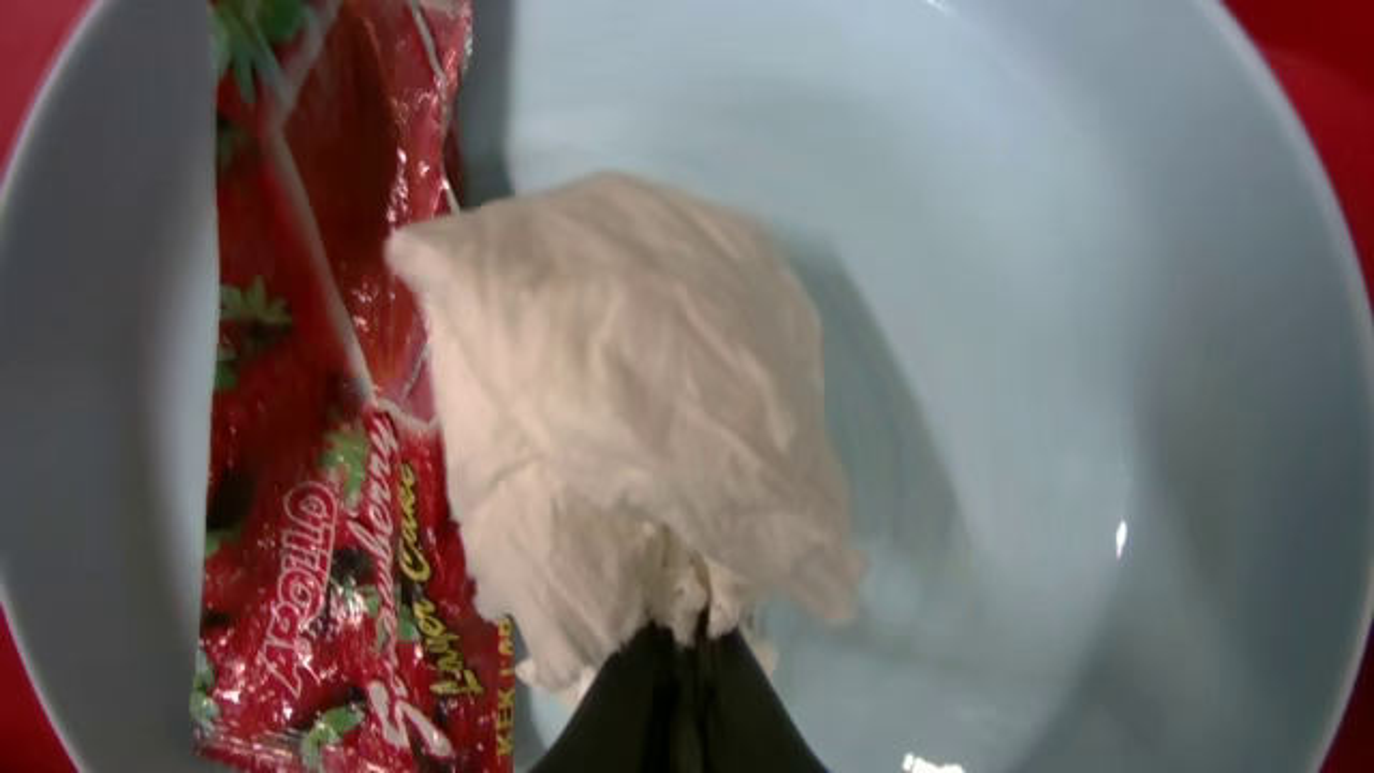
- red snack wrapper position in the image: (323, 430)
- gripper opening for the white crumpled scrap @ (623, 409): 5 centimeters.
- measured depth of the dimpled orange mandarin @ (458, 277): Not in view.
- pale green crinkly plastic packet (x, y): No pale green crinkly plastic packet in this image.
- pixel of the pale-blue plate: (1031, 323)
